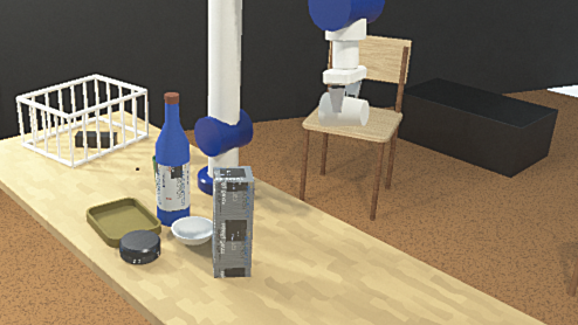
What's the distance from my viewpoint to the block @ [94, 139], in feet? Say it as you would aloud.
Six feet
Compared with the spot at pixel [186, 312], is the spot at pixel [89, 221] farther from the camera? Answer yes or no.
Yes
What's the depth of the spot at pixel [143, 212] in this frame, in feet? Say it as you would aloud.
Five feet
